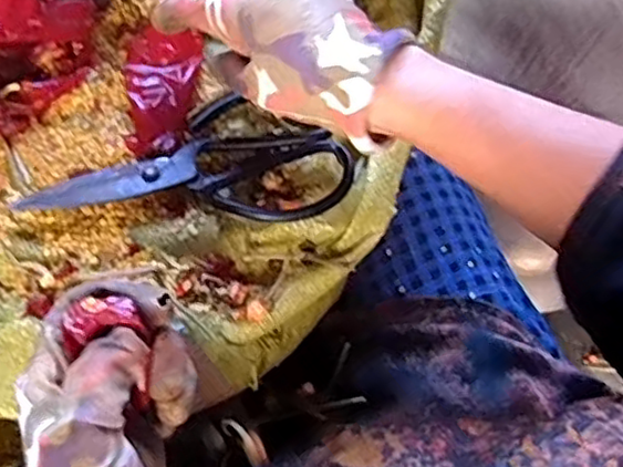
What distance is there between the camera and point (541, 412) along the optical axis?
431mm

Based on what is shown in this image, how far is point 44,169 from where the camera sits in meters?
0.430

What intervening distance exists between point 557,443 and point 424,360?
0.179 m

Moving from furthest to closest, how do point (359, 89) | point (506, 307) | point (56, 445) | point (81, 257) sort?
point (506, 307) → point (81, 257) → point (359, 89) → point (56, 445)

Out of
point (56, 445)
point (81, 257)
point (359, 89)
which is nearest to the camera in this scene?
point (56, 445)

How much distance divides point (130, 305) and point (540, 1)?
39.4cm

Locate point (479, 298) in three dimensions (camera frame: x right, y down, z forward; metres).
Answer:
(0.116, 0.045, 0.501)

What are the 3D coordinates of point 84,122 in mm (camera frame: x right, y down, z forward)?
(-144, -70, 453)

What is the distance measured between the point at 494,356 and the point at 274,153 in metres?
0.196

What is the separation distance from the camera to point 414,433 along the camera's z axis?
1.324 ft

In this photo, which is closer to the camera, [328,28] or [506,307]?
[328,28]

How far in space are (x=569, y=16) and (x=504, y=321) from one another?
229 mm

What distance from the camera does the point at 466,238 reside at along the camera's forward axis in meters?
0.522

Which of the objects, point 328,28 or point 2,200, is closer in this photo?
point 328,28

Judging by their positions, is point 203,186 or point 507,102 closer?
point 507,102

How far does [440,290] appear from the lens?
0.499 m

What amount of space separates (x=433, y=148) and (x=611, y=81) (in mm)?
277

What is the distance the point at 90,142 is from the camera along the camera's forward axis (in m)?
0.440

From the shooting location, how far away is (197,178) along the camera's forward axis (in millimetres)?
425

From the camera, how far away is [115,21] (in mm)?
488

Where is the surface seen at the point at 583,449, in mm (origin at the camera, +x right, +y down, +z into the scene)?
(110, 87, 294)

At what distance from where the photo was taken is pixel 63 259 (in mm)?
407

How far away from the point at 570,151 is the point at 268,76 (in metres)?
0.159
